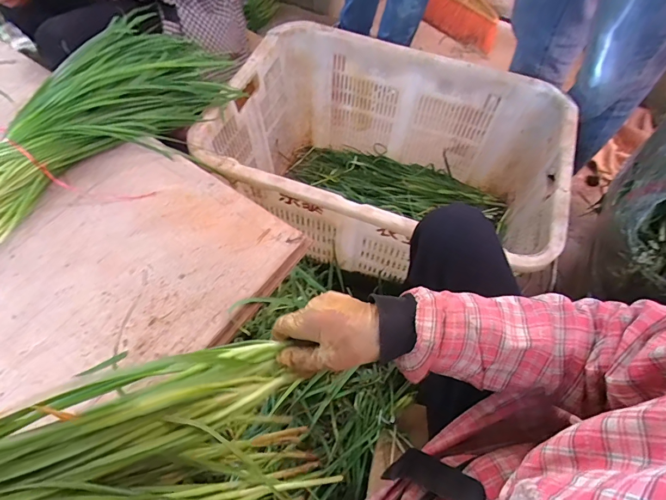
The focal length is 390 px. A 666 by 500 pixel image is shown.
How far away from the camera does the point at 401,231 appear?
62.5 centimetres

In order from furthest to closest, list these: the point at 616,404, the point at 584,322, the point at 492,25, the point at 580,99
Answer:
the point at 492,25 → the point at 580,99 → the point at 584,322 → the point at 616,404

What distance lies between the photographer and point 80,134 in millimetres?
561

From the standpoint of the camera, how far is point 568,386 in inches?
14.18

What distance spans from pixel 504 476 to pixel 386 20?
1.145 m

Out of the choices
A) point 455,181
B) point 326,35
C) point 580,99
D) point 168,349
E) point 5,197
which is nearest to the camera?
point 168,349

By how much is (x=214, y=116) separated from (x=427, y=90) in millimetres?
481

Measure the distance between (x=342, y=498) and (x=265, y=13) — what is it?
162.3 centimetres

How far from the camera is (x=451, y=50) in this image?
153.8cm

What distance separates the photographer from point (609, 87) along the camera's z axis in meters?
0.733

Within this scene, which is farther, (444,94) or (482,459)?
(444,94)

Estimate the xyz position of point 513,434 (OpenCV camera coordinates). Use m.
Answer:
(0.201, 0.205, 0.430)

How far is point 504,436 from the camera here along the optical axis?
42.8cm

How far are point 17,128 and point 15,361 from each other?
31.8 centimetres

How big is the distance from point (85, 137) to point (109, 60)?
0.147 m

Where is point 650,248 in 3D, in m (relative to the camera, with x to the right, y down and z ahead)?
(0.455, -0.002, 0.554)

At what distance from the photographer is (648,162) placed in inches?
25.16

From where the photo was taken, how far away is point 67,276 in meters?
0.517

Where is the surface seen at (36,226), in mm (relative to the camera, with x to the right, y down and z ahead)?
(-430, -34, 561)

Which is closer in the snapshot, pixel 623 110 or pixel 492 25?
pixel 623 110

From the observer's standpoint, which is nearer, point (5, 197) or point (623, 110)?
point (5, 197)

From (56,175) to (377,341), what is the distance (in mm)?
571

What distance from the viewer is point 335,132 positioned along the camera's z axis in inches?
42.89
